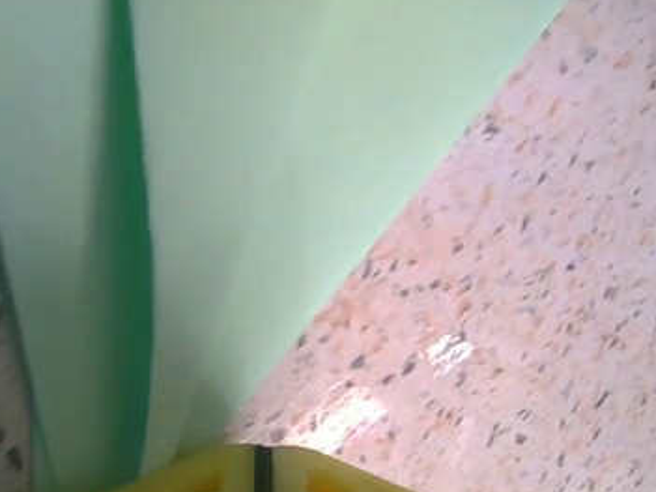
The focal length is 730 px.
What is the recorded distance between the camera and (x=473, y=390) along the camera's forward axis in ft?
0.442

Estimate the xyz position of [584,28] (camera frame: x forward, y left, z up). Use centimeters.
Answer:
(12.7, -4.3, 3.7)

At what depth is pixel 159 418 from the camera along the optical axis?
3.36 inches

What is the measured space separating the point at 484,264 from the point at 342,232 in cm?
3.6

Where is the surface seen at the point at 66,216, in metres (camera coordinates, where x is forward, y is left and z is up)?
(0.070, 0.026, 0.003)

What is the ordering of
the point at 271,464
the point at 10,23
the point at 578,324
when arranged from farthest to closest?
1. the point at 578,324
2. the point at 271,464
3. the point at 10,23

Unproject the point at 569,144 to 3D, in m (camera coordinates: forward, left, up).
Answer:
(0.134, -0.043, 0.018)

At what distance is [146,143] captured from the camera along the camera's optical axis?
0.241 ft

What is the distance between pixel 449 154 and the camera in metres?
0.111

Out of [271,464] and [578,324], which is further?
[578,324]

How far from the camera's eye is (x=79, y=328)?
0.245 ft

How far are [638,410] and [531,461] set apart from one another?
5.0 cm

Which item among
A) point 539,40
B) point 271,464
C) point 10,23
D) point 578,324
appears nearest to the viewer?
point 10,23

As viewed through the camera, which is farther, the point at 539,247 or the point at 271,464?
the point at 539,247

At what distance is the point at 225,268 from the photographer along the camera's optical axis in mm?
86

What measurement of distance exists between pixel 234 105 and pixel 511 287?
0.073 metres

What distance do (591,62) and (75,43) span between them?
9.8cm

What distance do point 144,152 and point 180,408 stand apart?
3.2 centimetres

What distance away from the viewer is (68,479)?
3.11 inches

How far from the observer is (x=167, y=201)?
3.04 inches

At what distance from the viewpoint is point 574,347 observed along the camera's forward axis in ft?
0.520

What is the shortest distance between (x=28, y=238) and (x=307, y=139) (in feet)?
0.118

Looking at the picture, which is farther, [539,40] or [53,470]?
[539,40]
